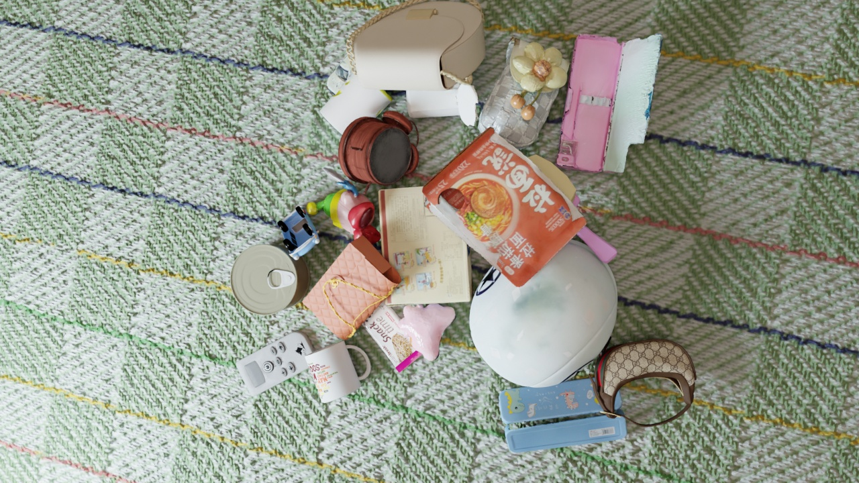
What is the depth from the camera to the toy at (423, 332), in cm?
109.8
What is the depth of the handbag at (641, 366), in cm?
101.8
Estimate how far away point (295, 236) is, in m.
1.069
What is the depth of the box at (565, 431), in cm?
106.3
